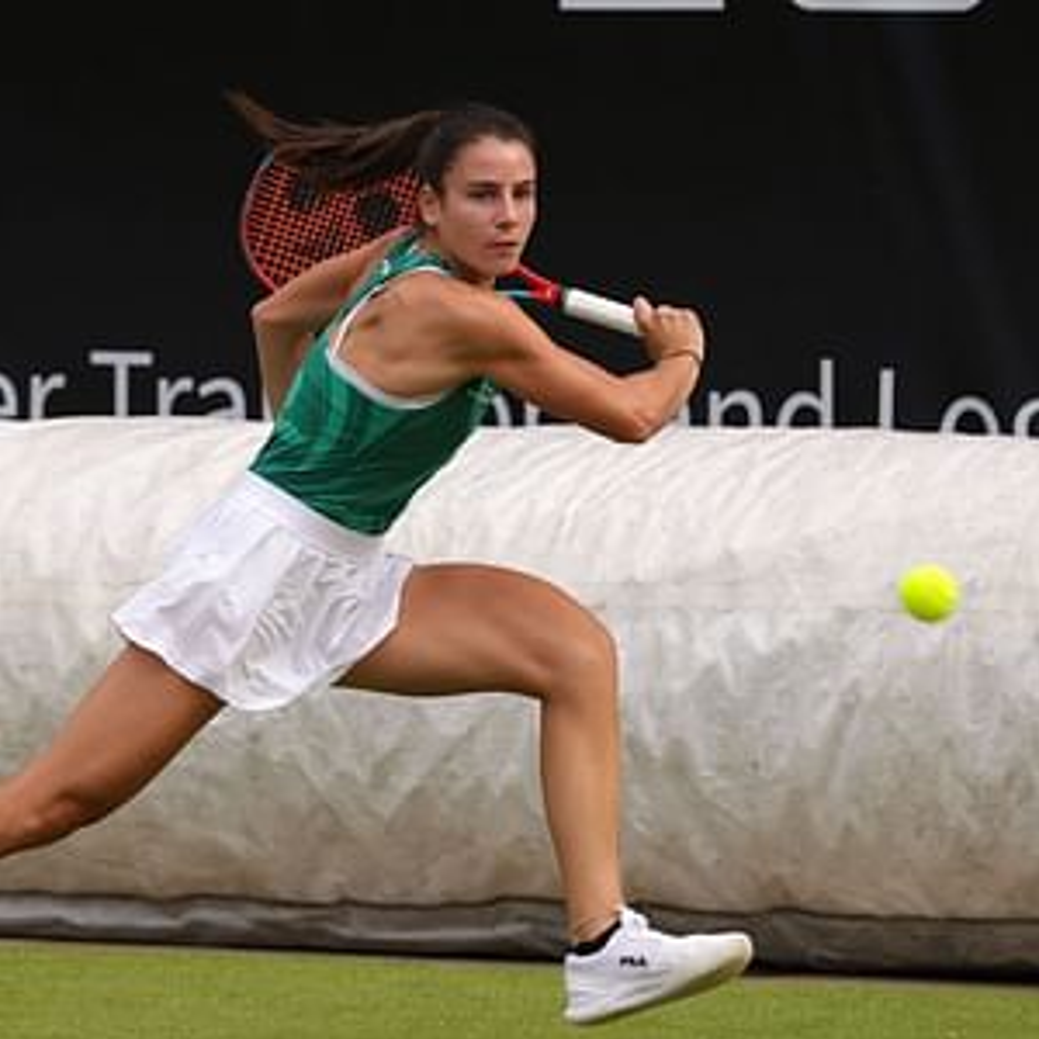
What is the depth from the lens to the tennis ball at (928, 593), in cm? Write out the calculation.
Opposite edges: (897, 592), (960, 592)
Physical size across the view ~ 11.3 cm
Size in pixels = 960 - 897 = 63 px
Focal length ~ 8890 px
Depth = focal length * physical size / size in pixels = 8890 * 11.3 / 63 = 1594.6 cm
